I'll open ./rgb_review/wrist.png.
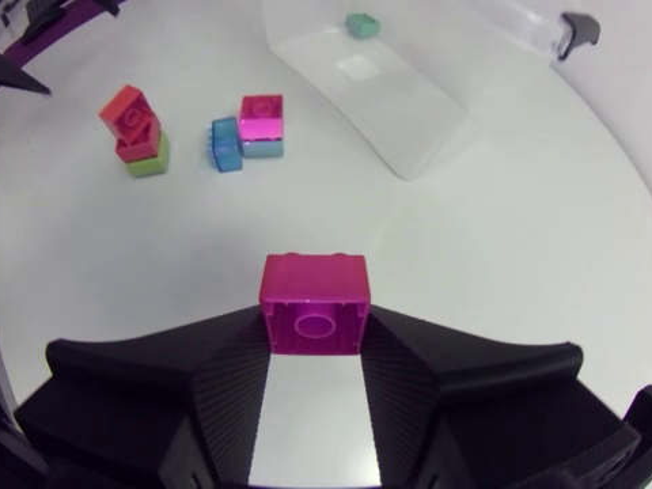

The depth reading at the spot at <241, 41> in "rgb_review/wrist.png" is 0.301 m.
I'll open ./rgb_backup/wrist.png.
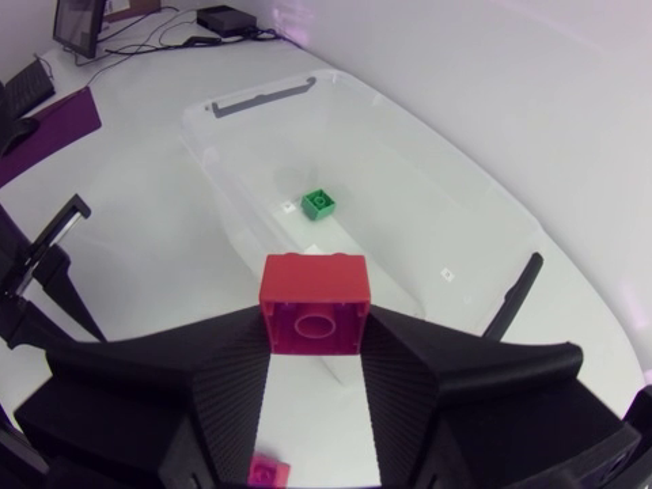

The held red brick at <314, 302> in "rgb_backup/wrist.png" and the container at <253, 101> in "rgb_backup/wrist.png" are 0.240 m apart.
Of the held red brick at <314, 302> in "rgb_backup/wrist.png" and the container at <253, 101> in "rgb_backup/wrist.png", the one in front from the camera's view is the held red brick.
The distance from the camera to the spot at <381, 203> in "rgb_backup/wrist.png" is 0.338 m.
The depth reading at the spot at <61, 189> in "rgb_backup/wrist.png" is 0.357 m.
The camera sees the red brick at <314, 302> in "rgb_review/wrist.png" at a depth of 0.090 m.
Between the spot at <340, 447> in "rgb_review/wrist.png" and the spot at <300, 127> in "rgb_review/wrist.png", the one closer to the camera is the spot at <340, 447> in "rgb_review/wrist.png".
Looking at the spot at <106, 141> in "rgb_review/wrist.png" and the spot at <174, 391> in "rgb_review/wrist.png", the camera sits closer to the spot at <174, 391> in "rgb_review/wrist.png".
